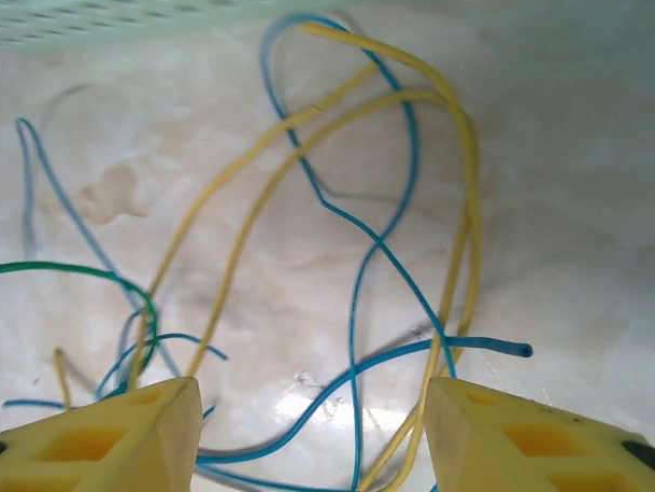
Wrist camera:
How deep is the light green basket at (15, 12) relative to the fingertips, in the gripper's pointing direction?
approximately 10.2 centimeters
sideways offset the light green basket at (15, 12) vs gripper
10.6 centimeters left
